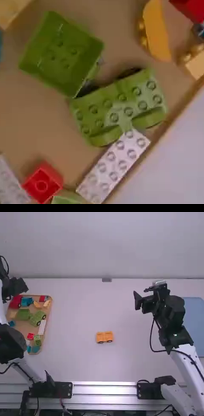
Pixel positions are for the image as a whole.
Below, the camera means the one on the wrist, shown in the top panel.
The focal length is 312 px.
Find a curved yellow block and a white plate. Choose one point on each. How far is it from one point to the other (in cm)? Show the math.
Curved yellow block: at (154, 33), depth ≈ 30.4 cm
White plate: at (113, 165), depth ≈ 34.1 cm
Gap across the image ≈ 14.3 cm
Depth gap = 34.1 − 30.4 = 3.7 cm
Total distance = √(gap across the image² + depth gap²) = √(14.3² + 3.7²) = 14.8 cm
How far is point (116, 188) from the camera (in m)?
0.351
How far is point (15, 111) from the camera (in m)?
0.343
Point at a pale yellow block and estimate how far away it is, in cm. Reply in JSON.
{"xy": [7, 3], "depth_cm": 31.2}
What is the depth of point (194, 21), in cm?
32.3
